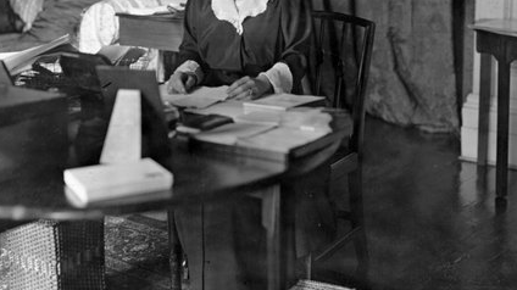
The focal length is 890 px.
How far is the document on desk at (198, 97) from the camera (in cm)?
224.0
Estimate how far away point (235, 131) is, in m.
1.894
